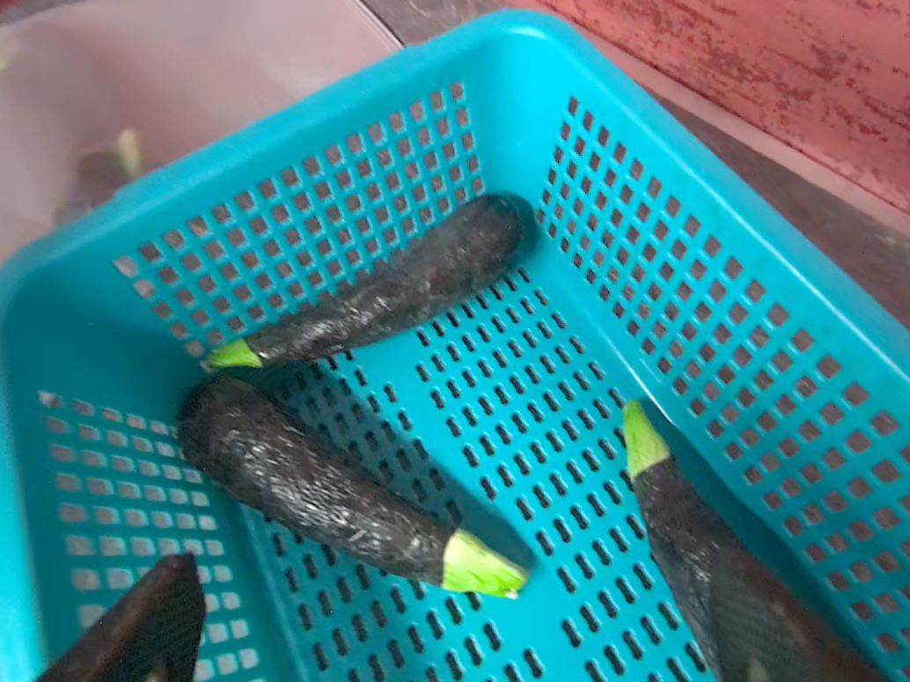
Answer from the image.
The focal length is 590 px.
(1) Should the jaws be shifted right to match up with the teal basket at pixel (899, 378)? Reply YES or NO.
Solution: YES
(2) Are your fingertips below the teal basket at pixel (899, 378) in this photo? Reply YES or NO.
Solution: YES
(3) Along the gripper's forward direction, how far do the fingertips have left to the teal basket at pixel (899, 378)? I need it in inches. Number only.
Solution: 3.1
